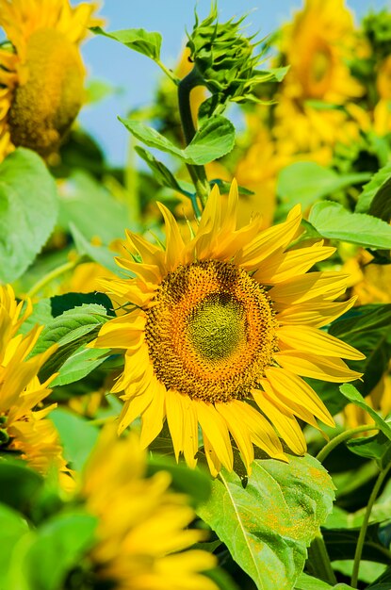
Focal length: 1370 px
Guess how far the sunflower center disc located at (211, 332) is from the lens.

39.7 inches

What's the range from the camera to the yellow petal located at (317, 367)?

39.0 inches

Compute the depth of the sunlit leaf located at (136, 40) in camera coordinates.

40.1 inches

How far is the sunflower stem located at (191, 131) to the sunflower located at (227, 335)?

6.3 inches

